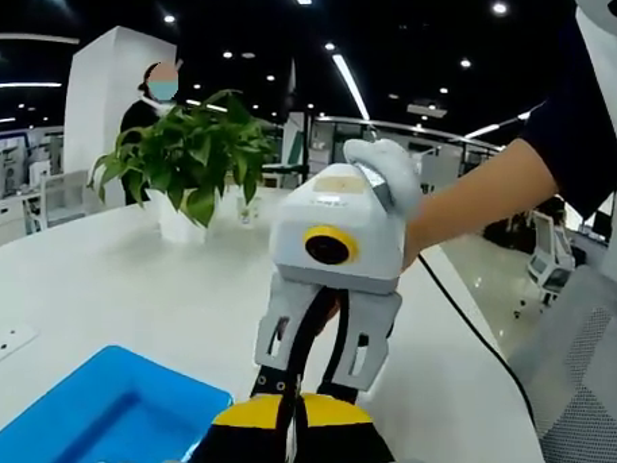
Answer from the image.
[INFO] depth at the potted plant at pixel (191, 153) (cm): 45.6
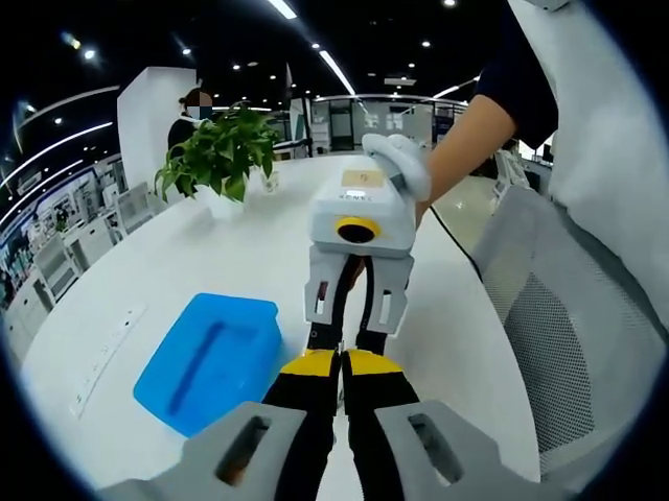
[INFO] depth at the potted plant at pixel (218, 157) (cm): 46.7
